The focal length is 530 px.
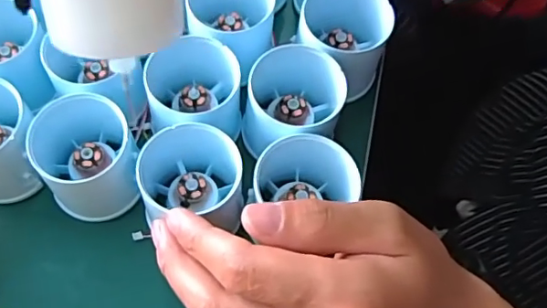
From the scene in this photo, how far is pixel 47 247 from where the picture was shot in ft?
0.917

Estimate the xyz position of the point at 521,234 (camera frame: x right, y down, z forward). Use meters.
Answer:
(0.203, 0.067, 0.459)

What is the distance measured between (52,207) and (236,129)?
0.388 ft

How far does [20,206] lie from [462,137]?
43.2cm

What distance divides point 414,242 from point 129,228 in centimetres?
15.2

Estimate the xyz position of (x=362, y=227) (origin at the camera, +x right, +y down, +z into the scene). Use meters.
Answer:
(0.036, 0.031, 0.223)

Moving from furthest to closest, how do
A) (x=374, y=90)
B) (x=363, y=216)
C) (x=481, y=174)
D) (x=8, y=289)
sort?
(x=481, y=174), (x=374, y=90), (x=8, y=289), (x=363, y=216)

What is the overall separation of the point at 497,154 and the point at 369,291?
37.4cm

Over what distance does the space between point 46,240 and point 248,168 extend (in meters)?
0.124

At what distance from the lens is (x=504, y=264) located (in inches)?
18.04

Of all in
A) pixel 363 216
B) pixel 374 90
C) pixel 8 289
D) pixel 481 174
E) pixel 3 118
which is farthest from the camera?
pixel 481 174

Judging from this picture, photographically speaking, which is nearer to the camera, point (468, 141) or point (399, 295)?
point (399, 295)

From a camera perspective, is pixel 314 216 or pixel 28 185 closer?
pixel 314 216

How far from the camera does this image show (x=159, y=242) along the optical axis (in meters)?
0.239

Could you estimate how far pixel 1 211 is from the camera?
0.285 metres

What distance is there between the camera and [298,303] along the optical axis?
20.4 centimetres

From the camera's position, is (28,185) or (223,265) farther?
(28,185)

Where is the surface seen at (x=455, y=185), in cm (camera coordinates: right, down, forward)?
(17.4, 3.2, 53.2)

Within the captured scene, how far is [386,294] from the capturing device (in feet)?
0.685

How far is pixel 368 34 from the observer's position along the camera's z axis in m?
0.338

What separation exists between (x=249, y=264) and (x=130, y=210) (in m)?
0.113

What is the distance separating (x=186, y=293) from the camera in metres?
0.221

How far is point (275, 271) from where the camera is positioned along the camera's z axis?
0.204 m
